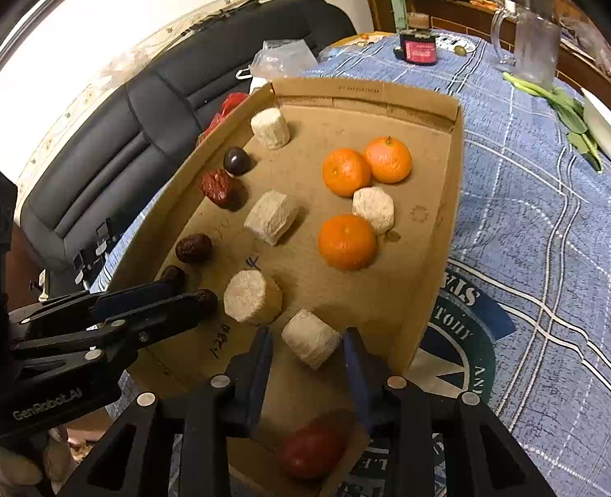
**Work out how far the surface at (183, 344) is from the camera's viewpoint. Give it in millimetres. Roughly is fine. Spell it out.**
One hundred fifty-four millimetres.

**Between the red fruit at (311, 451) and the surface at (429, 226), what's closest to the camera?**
The red fruit at (311, 451).

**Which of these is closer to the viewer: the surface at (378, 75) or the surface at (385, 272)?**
The surface at (385, 272).

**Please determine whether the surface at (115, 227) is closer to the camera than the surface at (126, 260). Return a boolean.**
False

